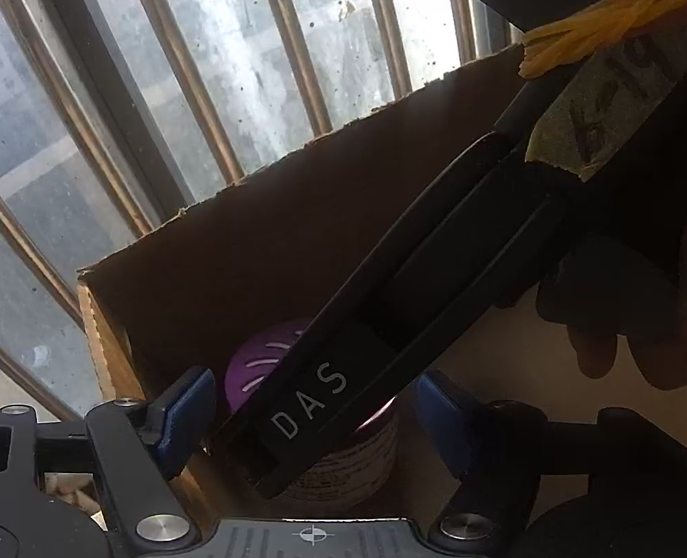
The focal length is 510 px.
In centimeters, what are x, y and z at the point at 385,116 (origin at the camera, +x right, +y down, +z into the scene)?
(2.2, -8.3, 25.8)

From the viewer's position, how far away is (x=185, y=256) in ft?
0.781

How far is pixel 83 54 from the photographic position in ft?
1.670

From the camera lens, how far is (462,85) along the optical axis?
10.83 inches

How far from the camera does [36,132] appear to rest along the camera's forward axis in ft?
1.636

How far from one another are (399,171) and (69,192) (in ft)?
1.497

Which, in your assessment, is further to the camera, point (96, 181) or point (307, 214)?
point (96, 181)

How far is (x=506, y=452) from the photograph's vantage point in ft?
0.276

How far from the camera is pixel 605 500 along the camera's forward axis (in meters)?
0.065

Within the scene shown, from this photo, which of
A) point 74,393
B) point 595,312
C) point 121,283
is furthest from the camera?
point 74,393

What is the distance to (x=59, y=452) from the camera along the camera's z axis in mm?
86

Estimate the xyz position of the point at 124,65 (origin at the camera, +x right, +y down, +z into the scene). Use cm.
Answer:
(-25.6, -25.0, 53.2)

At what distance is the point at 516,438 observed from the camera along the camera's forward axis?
89 mm

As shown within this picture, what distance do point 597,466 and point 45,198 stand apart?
62.0 cm

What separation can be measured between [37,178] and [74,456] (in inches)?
21.71

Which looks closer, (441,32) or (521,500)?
(521,500)

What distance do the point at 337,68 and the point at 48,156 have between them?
1.326 feet
